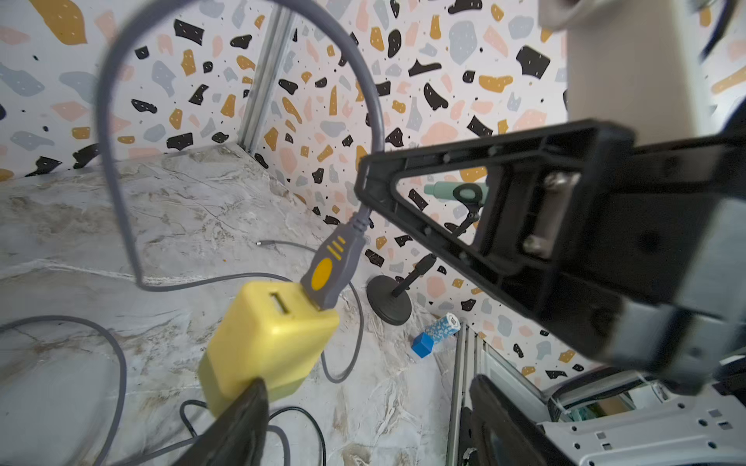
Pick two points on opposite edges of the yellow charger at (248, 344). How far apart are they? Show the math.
Actual span: about 3.8 cm
Edges: (218, 326), (304, 378)
Span in pixels = sqrt((304 - 218)^2 + (378 - 326)^2) = 100 px
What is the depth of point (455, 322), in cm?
56.2
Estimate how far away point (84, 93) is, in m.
0.361
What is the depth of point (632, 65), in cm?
9.1
